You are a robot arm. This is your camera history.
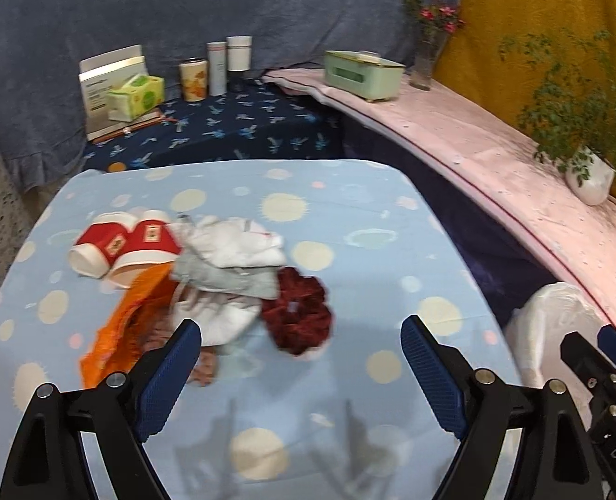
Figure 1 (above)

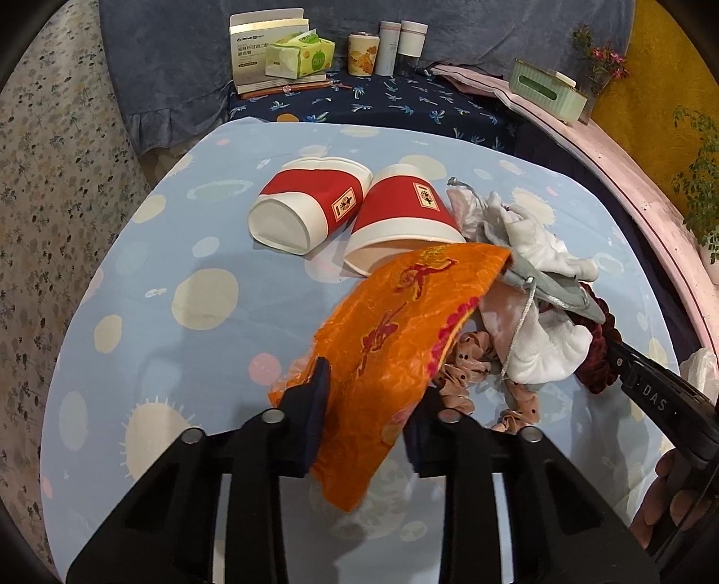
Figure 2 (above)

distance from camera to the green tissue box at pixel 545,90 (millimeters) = 415
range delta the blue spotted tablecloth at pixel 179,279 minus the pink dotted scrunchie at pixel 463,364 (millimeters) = 36
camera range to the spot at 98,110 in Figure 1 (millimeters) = 596
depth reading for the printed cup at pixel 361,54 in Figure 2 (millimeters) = 548
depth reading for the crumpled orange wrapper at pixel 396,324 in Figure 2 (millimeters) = 103
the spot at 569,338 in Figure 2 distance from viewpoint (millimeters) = 120
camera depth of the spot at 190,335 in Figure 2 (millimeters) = 153
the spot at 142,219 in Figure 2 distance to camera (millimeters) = 214
